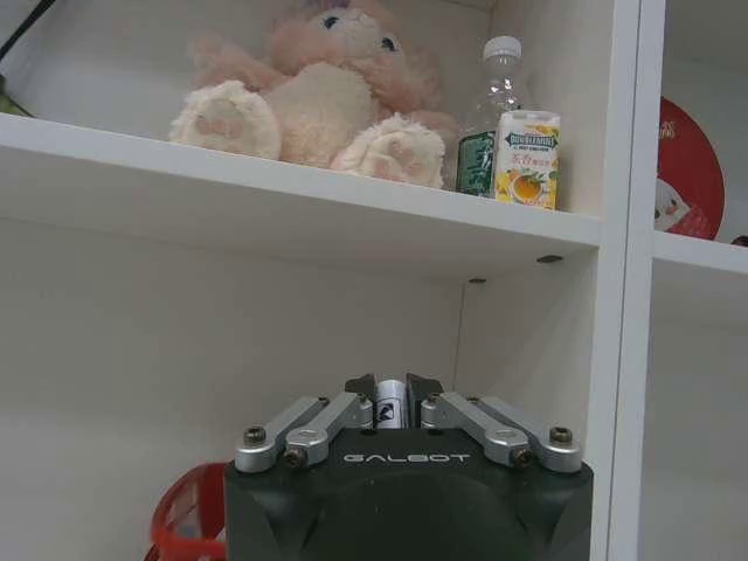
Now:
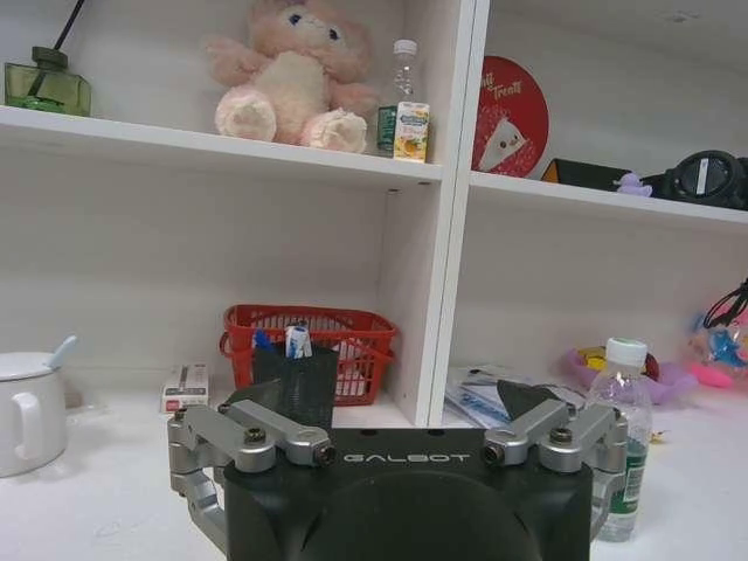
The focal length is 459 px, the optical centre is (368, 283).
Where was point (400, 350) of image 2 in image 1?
out of view
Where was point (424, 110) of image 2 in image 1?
[552, 124]
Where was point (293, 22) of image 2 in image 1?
[328, 25]
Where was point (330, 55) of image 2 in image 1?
[382, 70]
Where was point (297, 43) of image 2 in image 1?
[332, 50]
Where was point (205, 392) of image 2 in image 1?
out of view
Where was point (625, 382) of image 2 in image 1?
out of view
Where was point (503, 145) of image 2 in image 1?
[656, 214]
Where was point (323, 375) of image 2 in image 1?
out of view
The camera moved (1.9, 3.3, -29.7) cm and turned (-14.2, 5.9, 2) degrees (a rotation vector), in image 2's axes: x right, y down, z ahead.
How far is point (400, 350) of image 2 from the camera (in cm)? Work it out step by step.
In image 1: out of view, so can't triangulate
Depth by eye ~ 68.5 cm
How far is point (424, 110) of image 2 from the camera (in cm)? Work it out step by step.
In image 1: (552, 124)
Lens distortion: small
Without the rotation = (552, 124) rotated by (14.2, -5.9, -2) degrees = (510, -16)
Parallax in y = -16 - 110 = -126 px
Pixels from centre = -16 - 283 = -299 px
Depth = (focal length * move down - pixels from centre * move ahead) / parallax = (459 * 3.3 - (-299) * (-29.7)) / (-126) = (1514.7 - 8880.3) / (-126) = -7365.6 / (-126) = 58.5 cm
